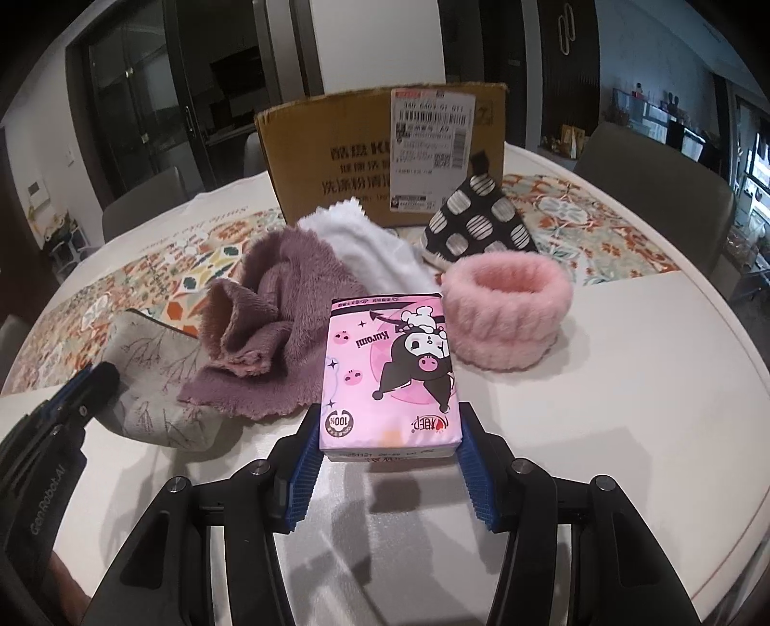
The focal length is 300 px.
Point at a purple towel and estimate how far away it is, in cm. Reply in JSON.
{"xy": [263, 329], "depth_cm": 17.0}
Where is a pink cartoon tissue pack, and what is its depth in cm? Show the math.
Pixel: (389, 403)
Edges: (323, 381), (453, 373)
Size in pixels = √((453 - 323)² + (381 - 373)²) = 130 px
True size ≈ 4.7 cm
Depth = focal length × true size / size in pixels = 300 × 4.7 / 130 = 10.8 cm
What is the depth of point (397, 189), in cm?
26.1
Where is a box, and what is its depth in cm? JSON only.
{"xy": [325, 146], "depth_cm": 22.6}
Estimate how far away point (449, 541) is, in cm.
10.8
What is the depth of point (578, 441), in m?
0.130
